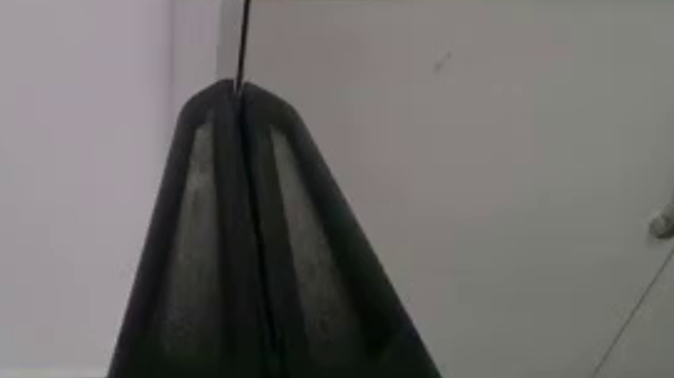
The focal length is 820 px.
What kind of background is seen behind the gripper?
Plain, pale indoor surfaces

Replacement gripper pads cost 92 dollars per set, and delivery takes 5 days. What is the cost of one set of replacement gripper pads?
92 dollars

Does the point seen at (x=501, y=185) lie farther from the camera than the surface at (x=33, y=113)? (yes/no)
No

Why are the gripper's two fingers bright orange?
They aren't orange; the gripper's fingers are black or dark grey.

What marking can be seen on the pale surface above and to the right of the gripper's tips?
There is a small, faint grey smudge or scuff on it.

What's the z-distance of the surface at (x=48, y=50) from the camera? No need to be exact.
23 inches

